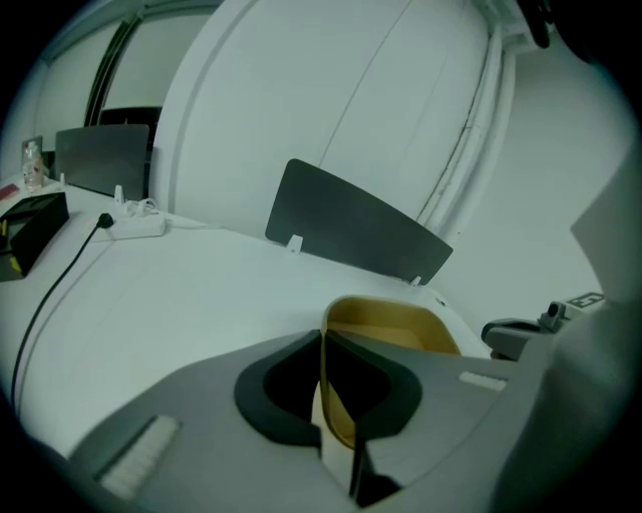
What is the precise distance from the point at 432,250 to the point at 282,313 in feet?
2.117

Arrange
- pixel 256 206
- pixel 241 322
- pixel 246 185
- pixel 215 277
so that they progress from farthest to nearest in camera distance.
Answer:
pixel 256 206 > pixel 246 185 > pixel 215 277 > pixel 241 322

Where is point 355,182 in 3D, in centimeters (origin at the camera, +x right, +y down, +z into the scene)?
(12.3, -25.9, 50.0)

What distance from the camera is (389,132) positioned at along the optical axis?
418 millimetres

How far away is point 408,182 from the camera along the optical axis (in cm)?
53.1

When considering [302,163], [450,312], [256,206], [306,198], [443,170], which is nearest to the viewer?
[302,163]

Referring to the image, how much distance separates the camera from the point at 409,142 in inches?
17.51

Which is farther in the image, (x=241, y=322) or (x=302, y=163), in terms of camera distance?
(x=302, y=163)

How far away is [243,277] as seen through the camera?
0.983ft

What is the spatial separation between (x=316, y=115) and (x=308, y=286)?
50.0 cm

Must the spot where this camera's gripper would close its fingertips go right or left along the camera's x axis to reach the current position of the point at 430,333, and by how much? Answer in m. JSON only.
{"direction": "right", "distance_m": 0.130}

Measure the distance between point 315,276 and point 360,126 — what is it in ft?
1.643

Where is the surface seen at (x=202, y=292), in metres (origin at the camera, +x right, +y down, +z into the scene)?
(-0.210, 0.065, 0.224)

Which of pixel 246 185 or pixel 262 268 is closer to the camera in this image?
pixel 262 268

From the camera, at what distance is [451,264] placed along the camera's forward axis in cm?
71.8

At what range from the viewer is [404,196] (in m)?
0.562

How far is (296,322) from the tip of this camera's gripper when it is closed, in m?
0.181

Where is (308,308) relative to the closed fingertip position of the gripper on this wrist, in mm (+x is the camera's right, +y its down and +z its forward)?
(-34, 57, 198)

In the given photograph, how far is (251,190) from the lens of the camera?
445 mm

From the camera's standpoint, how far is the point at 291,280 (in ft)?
1.181

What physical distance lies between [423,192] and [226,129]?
0.778 m

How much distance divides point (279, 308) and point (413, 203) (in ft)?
2.178

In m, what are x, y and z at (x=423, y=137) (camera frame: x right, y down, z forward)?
(0.404, -0.465, 0.437)

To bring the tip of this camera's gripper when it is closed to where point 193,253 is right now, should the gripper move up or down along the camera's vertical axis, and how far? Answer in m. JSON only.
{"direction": "up", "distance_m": 0.057}

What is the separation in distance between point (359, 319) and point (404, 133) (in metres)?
0.642

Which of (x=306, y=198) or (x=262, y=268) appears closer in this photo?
(x=262, y=268)

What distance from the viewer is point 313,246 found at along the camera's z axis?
1.560 feet
